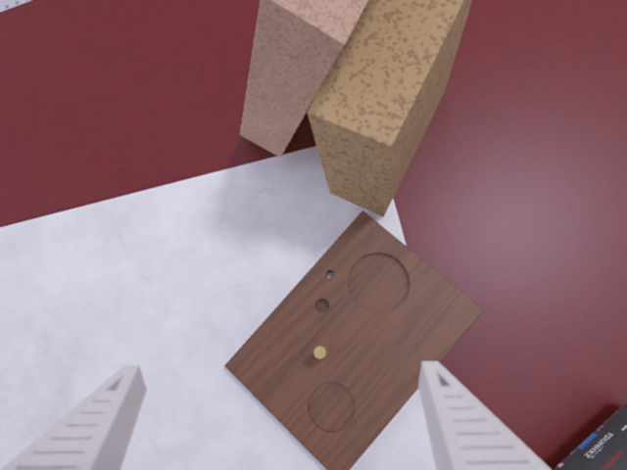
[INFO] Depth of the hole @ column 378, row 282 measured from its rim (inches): 0.2
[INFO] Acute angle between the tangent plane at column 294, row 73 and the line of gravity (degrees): 0
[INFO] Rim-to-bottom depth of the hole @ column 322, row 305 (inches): 0.3
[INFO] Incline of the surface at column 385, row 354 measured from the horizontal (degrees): 0
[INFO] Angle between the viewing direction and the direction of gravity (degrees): 14
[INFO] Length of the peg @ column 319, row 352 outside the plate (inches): 1.2
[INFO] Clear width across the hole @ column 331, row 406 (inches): 1.5
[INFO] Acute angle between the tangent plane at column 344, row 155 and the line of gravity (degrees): 0
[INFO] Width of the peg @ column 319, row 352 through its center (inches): 0.4
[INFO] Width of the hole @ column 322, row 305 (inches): 0.5
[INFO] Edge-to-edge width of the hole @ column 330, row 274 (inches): 0.3
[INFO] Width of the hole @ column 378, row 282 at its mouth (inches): 2.0
